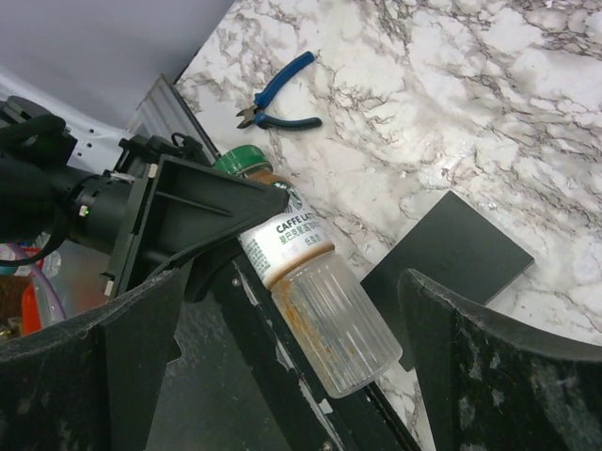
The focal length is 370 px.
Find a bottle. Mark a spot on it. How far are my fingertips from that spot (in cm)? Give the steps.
Where the fingertips would meet: pixel (289, 276), depth ~ 14.9 cm
Bottle: pixel (350, 347), depth ~ 20.4 cm
Forward = object depth - fingertip depth = 20.4 - 14.9 = 5.5 cm
Right of the fingertips ~ 3.2 cm
Down from the fingertips ~ 4.6 cm
Distance = sqrt(forward**2 + right**2 + down**2) = sqrt(5.5**2 + 3.2**2 + 4.6**2) = 7.9 cm
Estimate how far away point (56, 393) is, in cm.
7.5
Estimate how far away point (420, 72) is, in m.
0.435
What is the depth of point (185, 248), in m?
0.221
